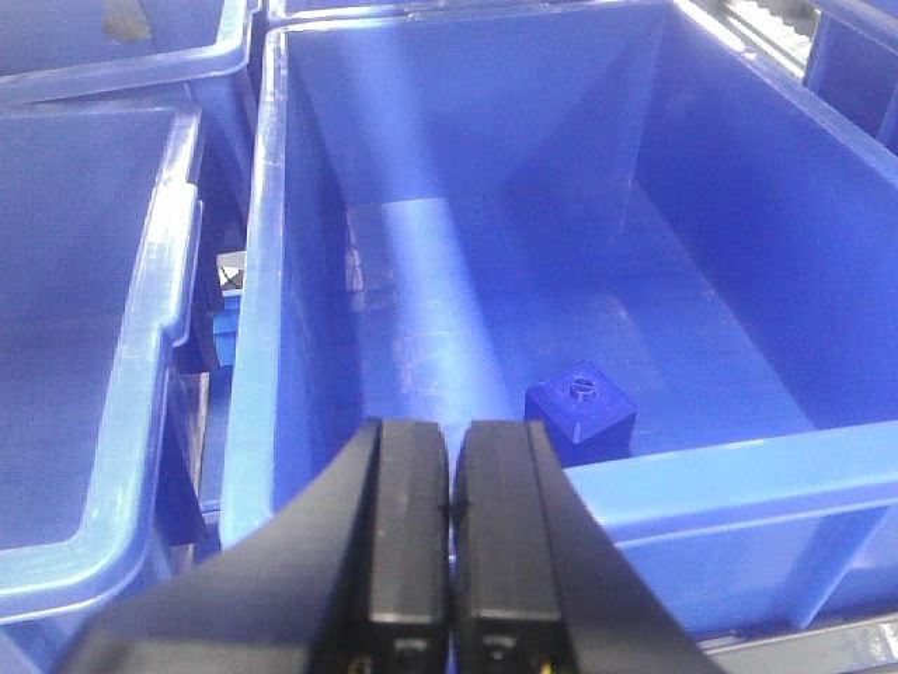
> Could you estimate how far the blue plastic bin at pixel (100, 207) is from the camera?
about 19.8 inches
